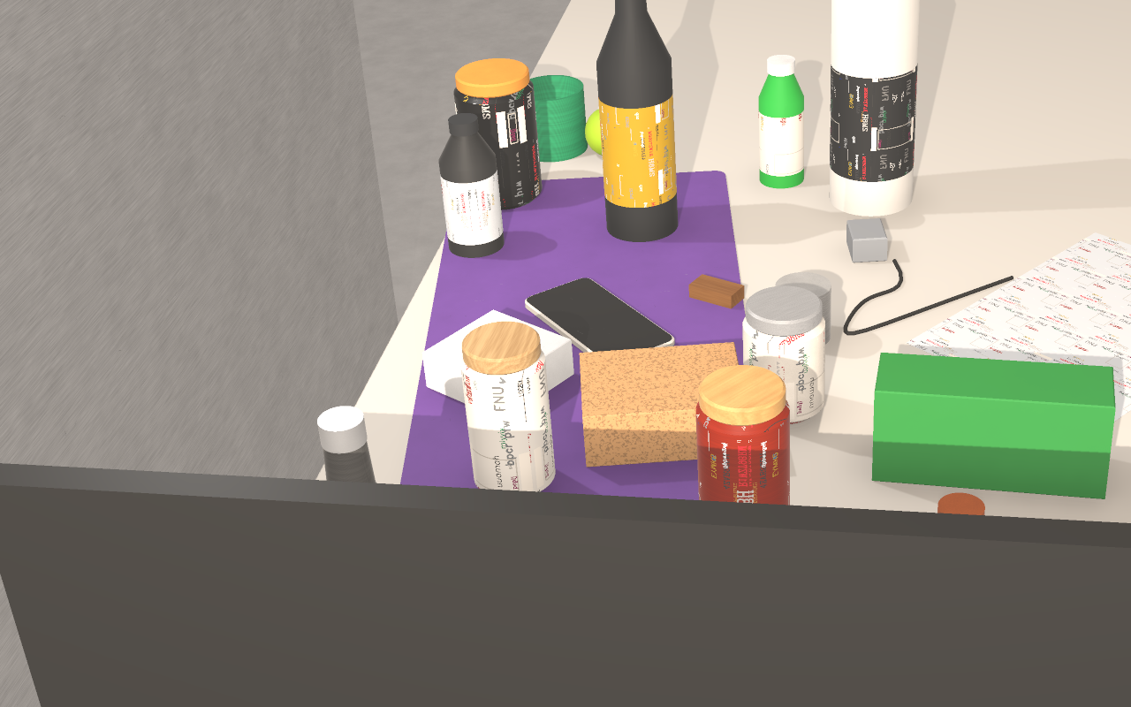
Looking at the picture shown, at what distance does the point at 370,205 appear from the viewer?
2.65m

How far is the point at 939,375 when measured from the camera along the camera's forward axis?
1345 millimetres

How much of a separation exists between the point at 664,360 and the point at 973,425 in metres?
0.28

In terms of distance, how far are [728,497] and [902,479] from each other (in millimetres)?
197

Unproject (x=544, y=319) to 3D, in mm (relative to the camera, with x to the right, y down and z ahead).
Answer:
(-20, -33, 1628)

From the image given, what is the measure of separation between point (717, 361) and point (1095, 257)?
1.514ft

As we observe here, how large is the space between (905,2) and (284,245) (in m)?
0.97

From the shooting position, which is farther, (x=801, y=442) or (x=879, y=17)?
(x=879, y=17)

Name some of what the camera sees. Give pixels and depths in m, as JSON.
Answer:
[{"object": "bottle", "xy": [470, 191], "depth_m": 1.721}, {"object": "jar", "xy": [504, 123], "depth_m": 1.796}]

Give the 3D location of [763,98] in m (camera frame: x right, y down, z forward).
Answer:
(0.213, -0.274, 1.814)

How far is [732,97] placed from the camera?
82.04 inches

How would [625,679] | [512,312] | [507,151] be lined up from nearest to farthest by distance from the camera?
1. [625,679]
2. [512,312]
3. [507,151]

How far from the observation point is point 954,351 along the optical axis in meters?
1.54

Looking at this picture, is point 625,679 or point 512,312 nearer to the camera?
point 625,679

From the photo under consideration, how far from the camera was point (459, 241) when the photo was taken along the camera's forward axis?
175.6 cm

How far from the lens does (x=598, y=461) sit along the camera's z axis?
141.6 cm

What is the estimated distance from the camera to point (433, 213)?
327.7 centimetres

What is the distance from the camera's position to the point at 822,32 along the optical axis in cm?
225.4
